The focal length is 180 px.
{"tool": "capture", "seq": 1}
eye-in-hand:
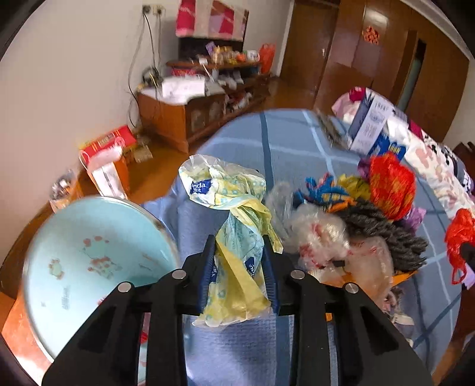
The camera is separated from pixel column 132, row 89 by 95.0 centimetres.
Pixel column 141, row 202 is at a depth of 89.7 centimetres.
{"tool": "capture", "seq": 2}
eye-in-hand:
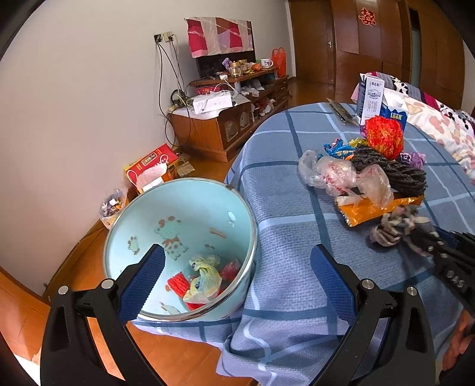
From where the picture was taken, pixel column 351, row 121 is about 35.8 centimetres away.
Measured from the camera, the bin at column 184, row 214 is 33.7 centimetres away.
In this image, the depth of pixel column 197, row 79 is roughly 132.3 centimetres.
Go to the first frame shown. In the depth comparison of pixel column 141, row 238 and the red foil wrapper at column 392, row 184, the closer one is the red foil wrapper at column 392, row 184.
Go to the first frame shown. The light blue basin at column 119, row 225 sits 20.5 centimetres from the camera.
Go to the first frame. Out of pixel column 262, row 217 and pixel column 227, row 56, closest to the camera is pixel column 262, row 217.
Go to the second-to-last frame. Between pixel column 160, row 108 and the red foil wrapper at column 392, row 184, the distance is 119.2 centimetres.
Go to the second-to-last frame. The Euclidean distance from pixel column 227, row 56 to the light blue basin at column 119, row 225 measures 144.7 centimetres.
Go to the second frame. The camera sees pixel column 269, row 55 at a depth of 223.3 centimetres.
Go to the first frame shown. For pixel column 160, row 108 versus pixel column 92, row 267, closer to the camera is pixel column 92, row 267.
